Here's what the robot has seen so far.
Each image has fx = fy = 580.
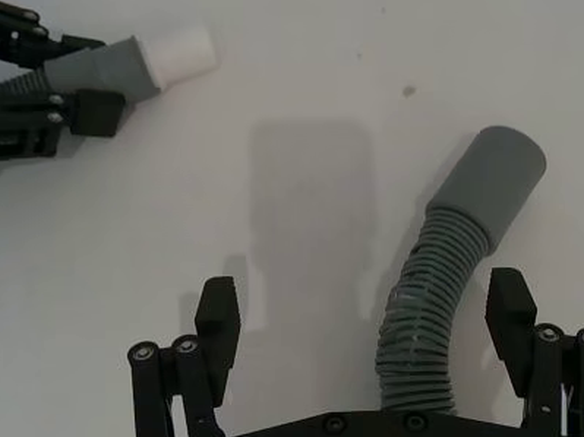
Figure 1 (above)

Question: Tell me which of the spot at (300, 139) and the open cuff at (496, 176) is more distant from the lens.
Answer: The spot at (300, 139).

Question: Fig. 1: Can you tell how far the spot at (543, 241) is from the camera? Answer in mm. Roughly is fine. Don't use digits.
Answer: Two hundred two millimetres.

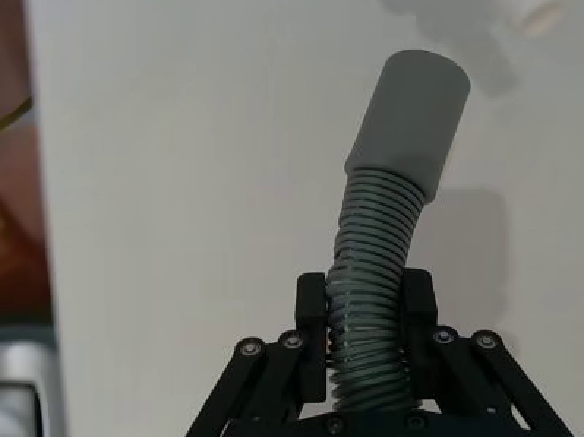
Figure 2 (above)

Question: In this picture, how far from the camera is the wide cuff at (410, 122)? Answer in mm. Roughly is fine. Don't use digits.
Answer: One hundred sixty-four millimetres.

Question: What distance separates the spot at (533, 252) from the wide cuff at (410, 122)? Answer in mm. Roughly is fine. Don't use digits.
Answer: One hundred forty-six millimetres.

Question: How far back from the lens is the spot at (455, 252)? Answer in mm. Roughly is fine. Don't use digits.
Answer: Two hundred seventy-four millimetres.

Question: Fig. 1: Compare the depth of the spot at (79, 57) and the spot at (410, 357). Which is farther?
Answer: The spot at (79, 57).

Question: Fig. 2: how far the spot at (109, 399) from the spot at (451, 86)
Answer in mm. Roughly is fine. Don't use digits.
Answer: One hundred fifty-nine millimetres.

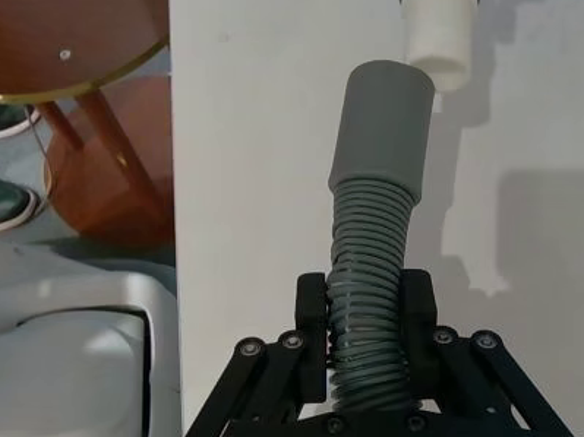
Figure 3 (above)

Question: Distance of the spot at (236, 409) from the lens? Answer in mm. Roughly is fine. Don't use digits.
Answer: One hundred thirty-eight millimetres.

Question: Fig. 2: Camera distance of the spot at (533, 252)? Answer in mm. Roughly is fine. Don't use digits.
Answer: Two hundred seventy-four millimetres.

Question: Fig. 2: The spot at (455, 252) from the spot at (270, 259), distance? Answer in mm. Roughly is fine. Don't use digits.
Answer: Ninety-three millimetres.

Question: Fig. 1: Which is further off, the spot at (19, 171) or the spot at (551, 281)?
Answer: The spot at (19, 171).

